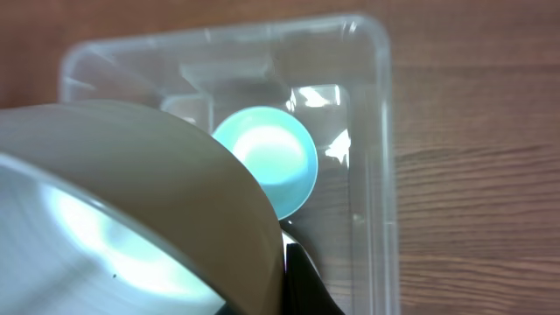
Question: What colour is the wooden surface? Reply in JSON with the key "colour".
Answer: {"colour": "brown"}

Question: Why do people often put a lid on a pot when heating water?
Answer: A lid keeps the heat in, so the water boils faster.

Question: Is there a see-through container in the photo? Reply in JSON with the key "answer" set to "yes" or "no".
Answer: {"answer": "yes"}

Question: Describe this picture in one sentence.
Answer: A clear plastic container with a round light blue item inside sits on a brown wooden surface, partly blocked by a large, blurry, pale rounded object close to the camera.

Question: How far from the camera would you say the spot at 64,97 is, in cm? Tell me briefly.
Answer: Somewhere near 25.2 centimetres.

